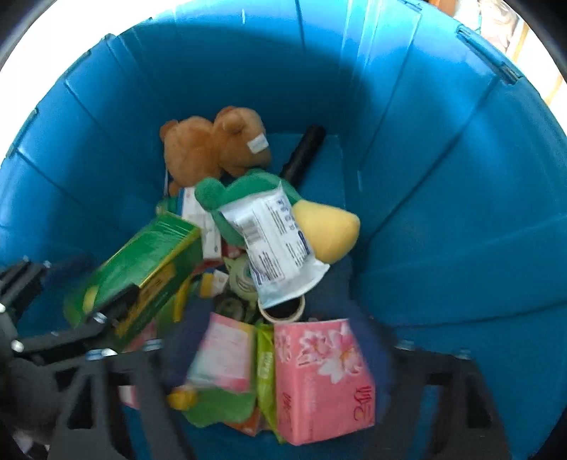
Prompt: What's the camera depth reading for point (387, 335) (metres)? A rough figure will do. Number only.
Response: 0.08

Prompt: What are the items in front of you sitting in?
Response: They are piled together at the bottom of a blue bin.

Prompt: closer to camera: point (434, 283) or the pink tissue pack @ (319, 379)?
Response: point (434, 283)

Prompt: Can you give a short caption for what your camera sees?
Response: Robot gripper reaching into a bin of assorted items

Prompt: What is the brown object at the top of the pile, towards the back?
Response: A brown plush toy

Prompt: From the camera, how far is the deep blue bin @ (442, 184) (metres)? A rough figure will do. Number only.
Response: 0.11

